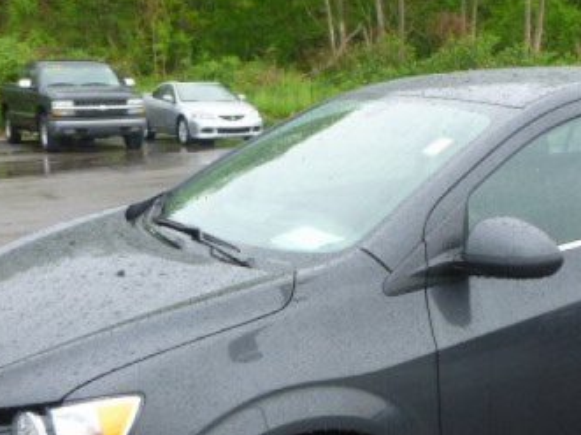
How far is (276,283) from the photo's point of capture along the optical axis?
2927 millimetres

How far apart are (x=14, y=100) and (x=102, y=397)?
20772mm

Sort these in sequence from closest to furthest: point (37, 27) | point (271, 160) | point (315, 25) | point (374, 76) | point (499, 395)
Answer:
point (499, 395) → point (271, 160) → point (374, 76) → point (37, 27) → point (315, 25)

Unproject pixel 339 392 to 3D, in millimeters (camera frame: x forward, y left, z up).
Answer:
(2773, -132, -471)

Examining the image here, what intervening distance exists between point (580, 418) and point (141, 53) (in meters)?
35.9

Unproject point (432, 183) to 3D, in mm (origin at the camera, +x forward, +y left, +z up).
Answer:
(3141, -434, 105)

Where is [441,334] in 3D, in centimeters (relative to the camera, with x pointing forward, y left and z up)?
(294, -43, -34)

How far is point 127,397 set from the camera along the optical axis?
262cm

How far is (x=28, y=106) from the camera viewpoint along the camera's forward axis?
2169 centimetres

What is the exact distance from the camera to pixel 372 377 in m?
2.83

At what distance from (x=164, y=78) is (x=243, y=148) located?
3101 cm

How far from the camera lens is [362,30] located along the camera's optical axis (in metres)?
43.8

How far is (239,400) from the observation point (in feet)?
8.75

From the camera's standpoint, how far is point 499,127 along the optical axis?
3294 millimetres

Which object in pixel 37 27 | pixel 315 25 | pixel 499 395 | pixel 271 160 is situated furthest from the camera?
pixel 315 25

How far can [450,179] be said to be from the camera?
10.3 feet

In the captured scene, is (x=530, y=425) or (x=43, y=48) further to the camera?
(x=43, y=48)

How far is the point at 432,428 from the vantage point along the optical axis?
2928 millimetres

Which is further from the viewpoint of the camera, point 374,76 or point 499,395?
point 374,76

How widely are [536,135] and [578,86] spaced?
1.23 ft

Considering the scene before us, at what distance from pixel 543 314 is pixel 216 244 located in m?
1.07

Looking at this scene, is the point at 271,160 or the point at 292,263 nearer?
the point at 292,263

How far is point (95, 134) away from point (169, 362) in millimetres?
18259
